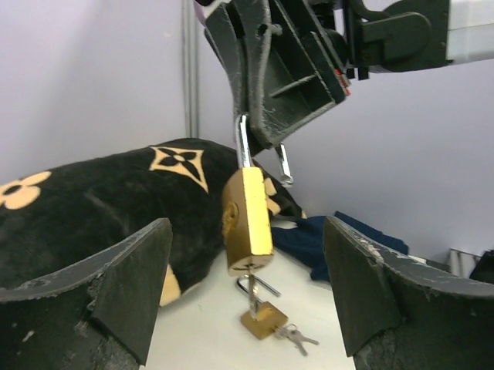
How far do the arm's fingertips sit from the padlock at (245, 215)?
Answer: Estimated at 1.0 in.
